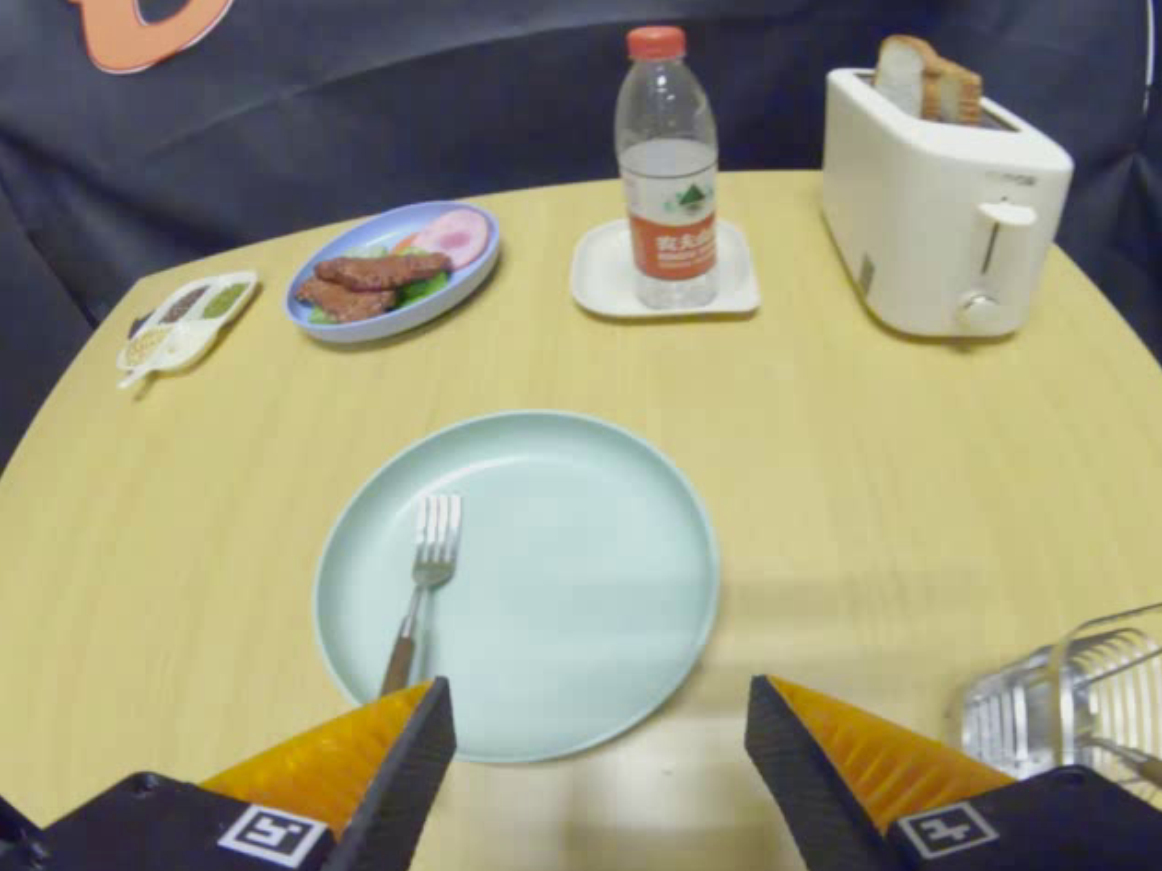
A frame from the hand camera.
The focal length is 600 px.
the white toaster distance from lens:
0.298 meters.
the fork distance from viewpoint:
0.328 meters.
